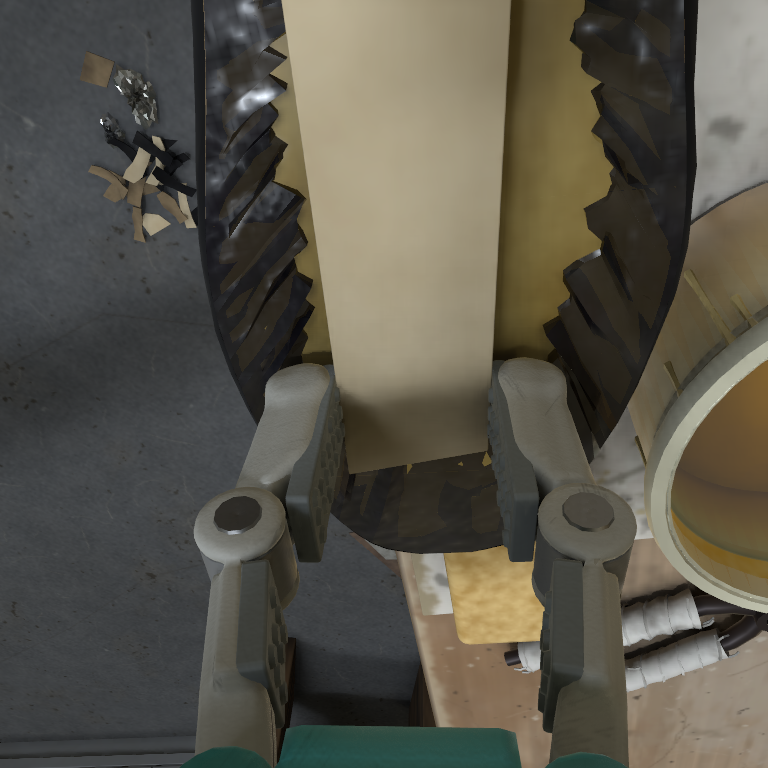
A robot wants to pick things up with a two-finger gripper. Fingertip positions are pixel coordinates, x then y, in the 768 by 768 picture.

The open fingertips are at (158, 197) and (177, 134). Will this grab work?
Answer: Yes

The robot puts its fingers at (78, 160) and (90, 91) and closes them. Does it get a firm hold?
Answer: No

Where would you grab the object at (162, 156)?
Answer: [[154, 198], [166, 119]]

